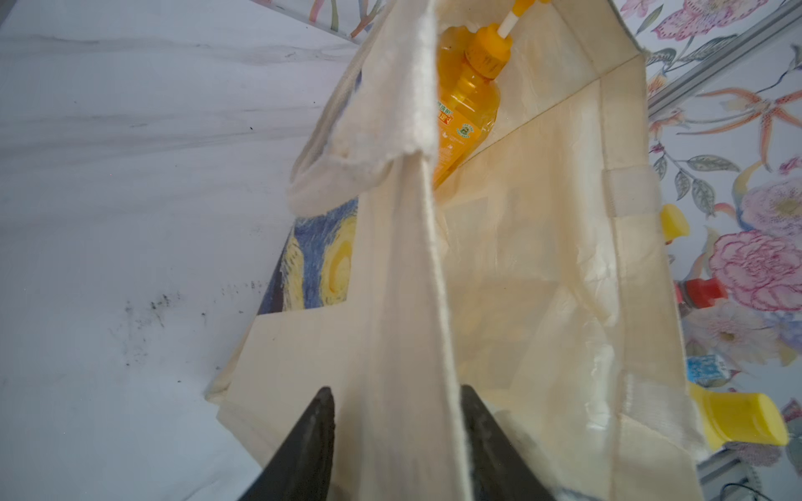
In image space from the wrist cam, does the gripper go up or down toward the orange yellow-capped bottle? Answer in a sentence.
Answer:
In this camera frame, the fingers aim at the orange yellow-capped bottle once they move up.
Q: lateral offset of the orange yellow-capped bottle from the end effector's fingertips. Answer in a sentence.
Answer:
To line the gripper up with the orange yellow-capped bottle, it needs to move 6 centimeters right.
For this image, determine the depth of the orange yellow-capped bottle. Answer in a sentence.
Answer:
Relative to the camera, the orange yellow-capped bottle sits at a depth of 22 centimeters.
